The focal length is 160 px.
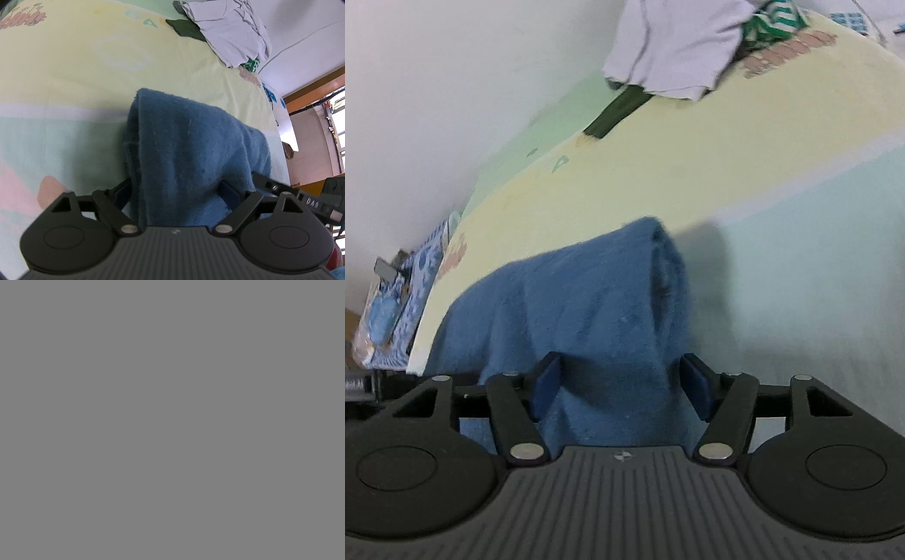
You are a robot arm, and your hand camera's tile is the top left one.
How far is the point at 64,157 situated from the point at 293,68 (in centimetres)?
127.2

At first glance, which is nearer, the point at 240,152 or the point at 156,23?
the point at 240,152

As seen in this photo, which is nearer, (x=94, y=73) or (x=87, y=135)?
(x=87, y=135)

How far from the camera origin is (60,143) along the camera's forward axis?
0.129 meters

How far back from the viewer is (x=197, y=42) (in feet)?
1.111

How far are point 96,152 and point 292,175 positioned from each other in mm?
2780

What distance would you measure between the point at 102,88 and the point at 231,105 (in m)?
0.251

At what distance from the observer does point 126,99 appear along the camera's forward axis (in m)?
0.188

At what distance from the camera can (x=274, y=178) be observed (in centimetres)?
33.5

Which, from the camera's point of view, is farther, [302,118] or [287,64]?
[302,118]

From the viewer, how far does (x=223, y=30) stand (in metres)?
0.371

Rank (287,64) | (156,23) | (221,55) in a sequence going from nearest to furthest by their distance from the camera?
(156,23)
(221,55)
(287,64)

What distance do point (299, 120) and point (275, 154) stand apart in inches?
91.65

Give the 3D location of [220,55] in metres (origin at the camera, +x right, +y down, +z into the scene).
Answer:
(0.111, -0.234, 0.363)

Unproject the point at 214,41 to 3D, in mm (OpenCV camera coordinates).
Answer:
(102, -280, 364)

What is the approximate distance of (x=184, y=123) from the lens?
0.446ft

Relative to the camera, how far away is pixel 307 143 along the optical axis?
1.878 m

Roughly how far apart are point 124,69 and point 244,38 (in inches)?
15.52

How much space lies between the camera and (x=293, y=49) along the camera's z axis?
636mm

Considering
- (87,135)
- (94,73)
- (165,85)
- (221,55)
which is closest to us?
(87,135)

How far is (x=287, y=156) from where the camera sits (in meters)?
1.748

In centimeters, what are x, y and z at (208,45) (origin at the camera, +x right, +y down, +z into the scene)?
(8.3, -26.7, 36.8)

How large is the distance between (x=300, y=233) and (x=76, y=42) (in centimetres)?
30.1
